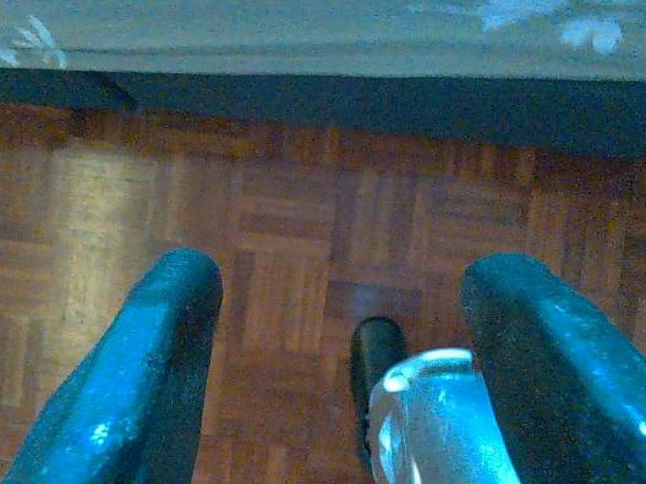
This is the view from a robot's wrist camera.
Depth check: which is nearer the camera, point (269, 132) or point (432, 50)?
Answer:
Out of point (269, 132) and point (432, 50), closest to the camera is point (432, 50).
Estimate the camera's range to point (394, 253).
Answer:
The scene depth at point (394, 253) is 25.9 in.
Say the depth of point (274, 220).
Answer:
Point (274, 220) is at a depth of 26.2 in.
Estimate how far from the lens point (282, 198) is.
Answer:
The camera sees point (282, 198) at a depth of 26.2 in.
